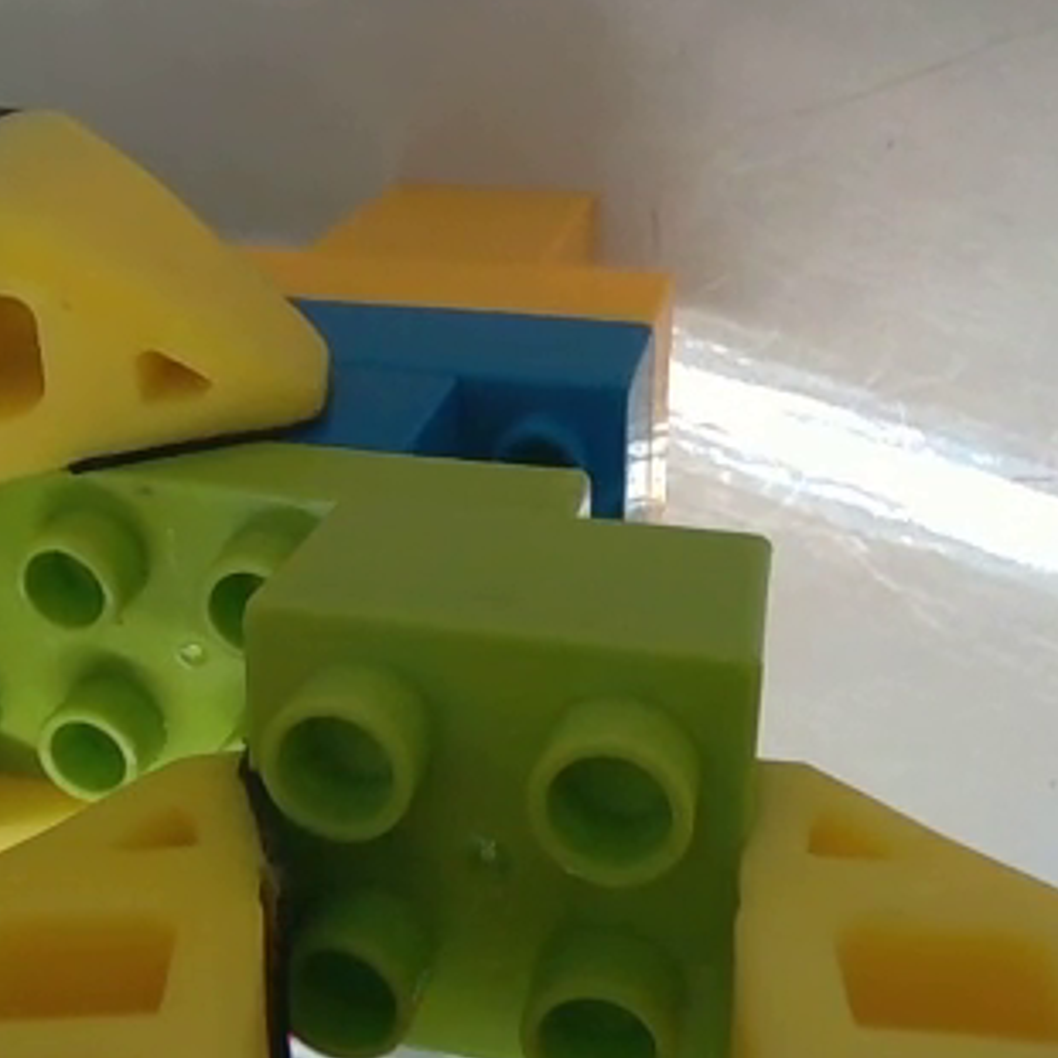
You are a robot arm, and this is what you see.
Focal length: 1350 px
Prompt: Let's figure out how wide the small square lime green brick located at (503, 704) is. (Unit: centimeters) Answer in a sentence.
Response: It measures about 2.9 cm.

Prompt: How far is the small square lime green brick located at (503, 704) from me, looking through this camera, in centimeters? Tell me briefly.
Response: Looks like 8.0 cm.

